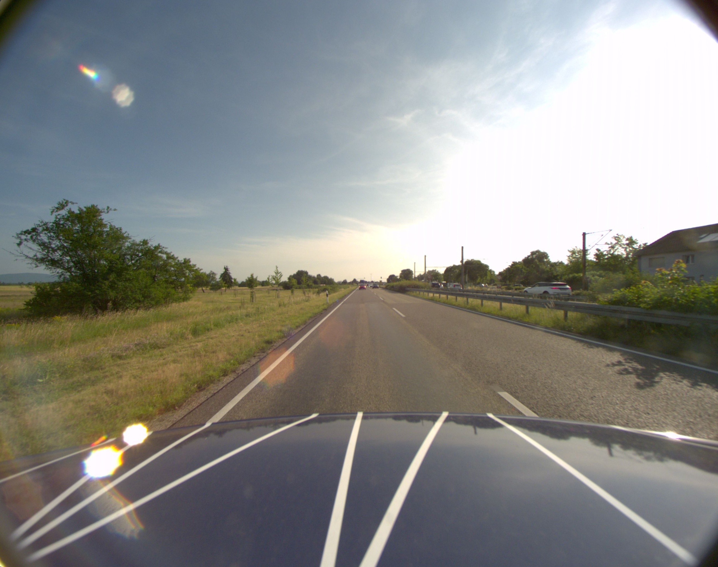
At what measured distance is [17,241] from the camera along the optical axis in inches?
540

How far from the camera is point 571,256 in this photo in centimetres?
6903

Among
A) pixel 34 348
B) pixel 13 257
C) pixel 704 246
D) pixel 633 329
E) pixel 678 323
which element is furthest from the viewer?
pixel 704 246

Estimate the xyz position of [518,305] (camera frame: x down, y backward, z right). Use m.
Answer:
(0.79, -10.49, 6.57)

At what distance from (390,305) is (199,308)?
16351 mm

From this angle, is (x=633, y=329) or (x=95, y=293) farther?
(x=95, y=293)

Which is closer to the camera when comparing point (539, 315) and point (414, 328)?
point (414, 328)

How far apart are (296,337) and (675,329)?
9300 millimetres

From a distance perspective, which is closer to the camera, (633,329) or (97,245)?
(633,329)

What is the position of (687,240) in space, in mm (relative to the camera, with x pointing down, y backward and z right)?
(-6078, -33499, 43440)

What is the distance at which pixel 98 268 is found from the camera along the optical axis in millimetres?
15310

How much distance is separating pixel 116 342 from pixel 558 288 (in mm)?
28410

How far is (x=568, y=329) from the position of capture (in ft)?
25.0

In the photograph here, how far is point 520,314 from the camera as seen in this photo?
11.3 m

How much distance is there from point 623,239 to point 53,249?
81727 mm

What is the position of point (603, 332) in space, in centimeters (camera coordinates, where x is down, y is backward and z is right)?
(120, -654, 631)

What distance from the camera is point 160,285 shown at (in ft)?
62.5

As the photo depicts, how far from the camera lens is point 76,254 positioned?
1562 centimetres

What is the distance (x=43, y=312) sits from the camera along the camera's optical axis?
13.8 m

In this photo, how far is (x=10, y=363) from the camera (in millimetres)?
8175

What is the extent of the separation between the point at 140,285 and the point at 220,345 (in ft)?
47.0

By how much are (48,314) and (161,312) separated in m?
5.37

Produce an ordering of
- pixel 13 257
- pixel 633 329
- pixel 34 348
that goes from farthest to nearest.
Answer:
pixel 13 257, pixel 34 348, pixel 633 329
